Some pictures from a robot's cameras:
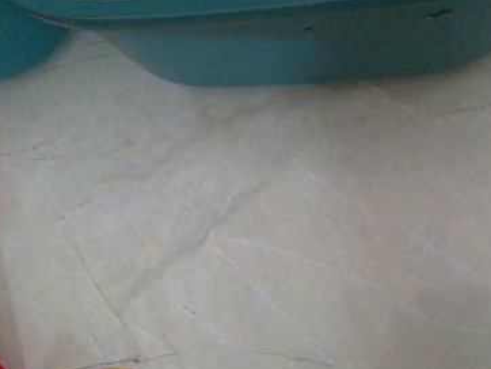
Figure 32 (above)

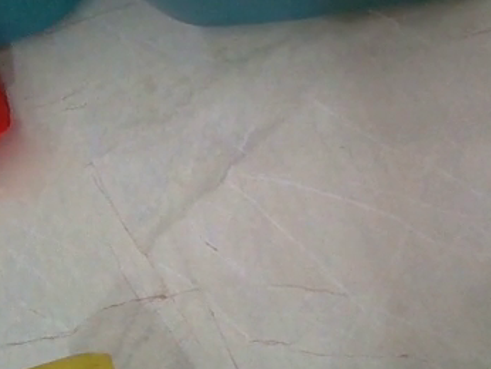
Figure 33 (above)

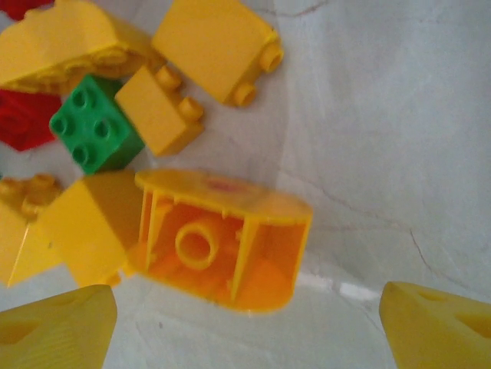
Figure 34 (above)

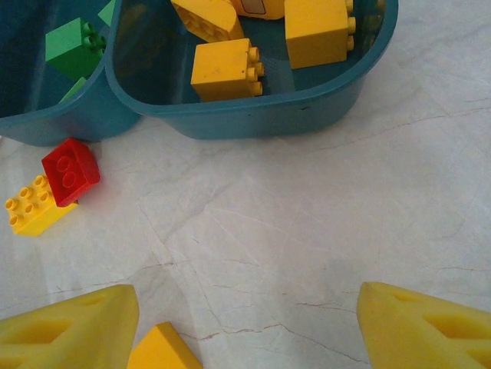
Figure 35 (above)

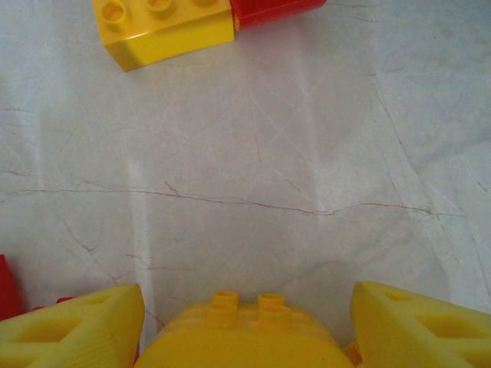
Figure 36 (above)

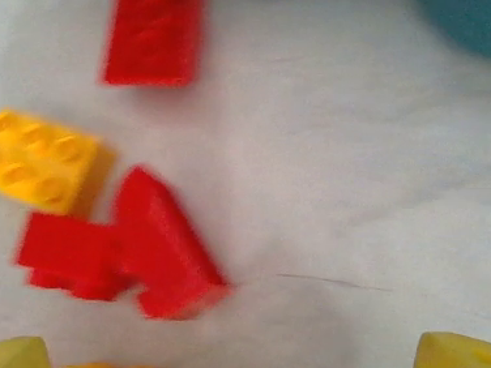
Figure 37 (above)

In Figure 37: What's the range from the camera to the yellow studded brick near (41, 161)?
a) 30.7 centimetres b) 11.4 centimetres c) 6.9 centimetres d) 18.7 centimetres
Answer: d)
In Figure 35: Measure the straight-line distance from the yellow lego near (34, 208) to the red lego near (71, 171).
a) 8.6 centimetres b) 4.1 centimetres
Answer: b)
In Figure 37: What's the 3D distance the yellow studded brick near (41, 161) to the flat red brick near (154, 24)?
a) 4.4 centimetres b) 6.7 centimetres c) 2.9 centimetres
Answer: b)
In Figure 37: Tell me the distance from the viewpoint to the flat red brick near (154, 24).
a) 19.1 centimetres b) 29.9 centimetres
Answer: a)
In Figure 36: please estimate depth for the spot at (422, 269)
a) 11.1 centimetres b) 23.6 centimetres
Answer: a)
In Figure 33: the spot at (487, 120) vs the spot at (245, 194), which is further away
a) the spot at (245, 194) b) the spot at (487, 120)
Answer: a)
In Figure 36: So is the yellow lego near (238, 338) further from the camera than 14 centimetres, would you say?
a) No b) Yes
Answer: a)
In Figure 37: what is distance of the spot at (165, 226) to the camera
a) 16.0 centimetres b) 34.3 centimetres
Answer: a)
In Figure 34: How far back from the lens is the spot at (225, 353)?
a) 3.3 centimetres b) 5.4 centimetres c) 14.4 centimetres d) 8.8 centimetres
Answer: c)
